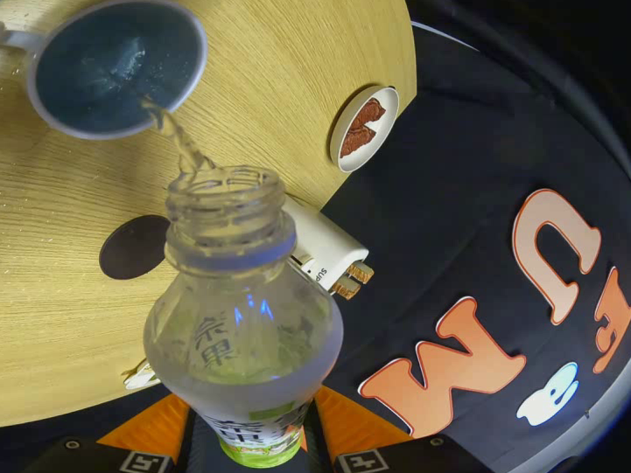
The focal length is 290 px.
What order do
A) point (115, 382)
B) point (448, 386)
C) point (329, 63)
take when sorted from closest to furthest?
point (329, 63)
point (115, 382)
point (448, 386)

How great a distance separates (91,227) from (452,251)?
2.144 feet

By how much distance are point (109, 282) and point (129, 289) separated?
0.041 meters

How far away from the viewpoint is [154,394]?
692 mm

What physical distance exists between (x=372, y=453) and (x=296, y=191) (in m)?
0.497

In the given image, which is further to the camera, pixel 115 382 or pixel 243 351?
pixel 115 382

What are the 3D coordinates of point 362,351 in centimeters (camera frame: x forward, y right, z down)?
(60.2, 11.8, 29.6)

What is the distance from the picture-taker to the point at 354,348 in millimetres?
608

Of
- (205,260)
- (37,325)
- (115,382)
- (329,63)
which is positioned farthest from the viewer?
(115,382)

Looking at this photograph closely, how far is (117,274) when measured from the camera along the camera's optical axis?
0.882 ft

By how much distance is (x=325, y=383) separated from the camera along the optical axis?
0.603m

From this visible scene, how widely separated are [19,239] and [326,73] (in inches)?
15.97

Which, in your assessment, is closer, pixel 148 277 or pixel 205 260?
pixel 205 260

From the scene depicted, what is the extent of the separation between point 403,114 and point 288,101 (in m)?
0.501

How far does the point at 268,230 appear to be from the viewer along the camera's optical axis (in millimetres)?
70

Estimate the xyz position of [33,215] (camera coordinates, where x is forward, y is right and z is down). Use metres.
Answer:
(0.144, -0.218, -0.028)

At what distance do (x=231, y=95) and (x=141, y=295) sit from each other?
1.032ft

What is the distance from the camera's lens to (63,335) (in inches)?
9.30

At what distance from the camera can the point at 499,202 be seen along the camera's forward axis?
0.588 meters

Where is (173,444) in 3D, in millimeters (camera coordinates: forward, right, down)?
(66, -46, 85)

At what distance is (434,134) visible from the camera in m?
0.662

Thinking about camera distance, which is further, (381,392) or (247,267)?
(381,392)

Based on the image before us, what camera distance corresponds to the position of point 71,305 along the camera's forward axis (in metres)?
0.231
